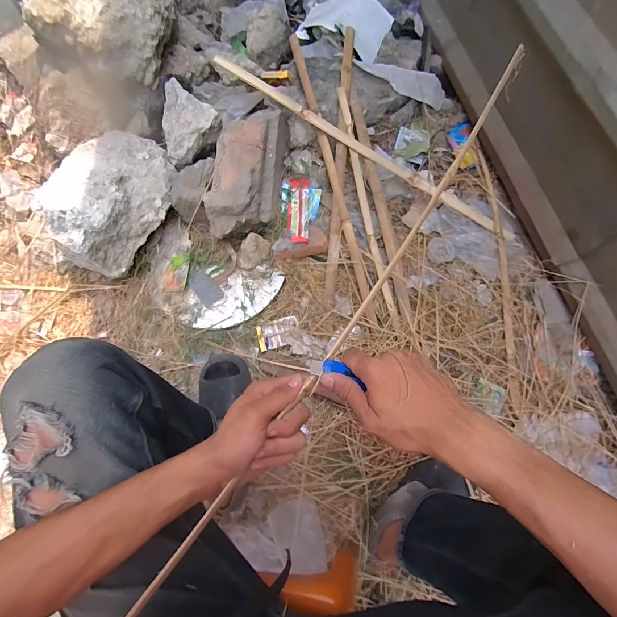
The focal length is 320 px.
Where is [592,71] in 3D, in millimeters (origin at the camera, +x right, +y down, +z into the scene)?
(514, -429, 581)

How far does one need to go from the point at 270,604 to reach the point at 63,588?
0.26 metres

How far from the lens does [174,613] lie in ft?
1.19

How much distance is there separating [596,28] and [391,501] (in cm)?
94.0

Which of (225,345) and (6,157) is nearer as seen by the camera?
(225,345)

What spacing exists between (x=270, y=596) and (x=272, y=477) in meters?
0.30

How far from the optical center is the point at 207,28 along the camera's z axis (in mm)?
1023

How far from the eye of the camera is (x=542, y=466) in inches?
9.96

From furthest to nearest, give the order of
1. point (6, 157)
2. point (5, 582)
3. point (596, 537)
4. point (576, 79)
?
point (6, 157)
point (576, 79)
point (5, 582)
point (596, 537)

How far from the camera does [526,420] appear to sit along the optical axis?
0.70 metres

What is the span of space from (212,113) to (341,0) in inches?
22.10

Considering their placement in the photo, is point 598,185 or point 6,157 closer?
point 598,185

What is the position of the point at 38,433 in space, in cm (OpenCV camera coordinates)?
(-25.6, 11.9, 30.7)

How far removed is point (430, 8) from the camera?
1.00 meters

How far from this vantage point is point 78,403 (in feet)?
1.07

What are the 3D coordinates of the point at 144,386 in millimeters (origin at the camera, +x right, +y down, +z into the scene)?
(-205, 97, 403)

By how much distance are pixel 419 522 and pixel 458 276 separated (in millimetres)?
549

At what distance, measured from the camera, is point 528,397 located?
0.70 metres

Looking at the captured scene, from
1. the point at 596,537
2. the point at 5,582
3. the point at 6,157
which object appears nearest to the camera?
the point at 596,537

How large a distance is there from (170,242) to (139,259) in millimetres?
102

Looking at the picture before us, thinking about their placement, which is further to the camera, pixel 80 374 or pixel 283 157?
pixel 283 157

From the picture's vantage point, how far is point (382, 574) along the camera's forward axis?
0.65 m

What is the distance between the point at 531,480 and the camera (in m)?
0.24
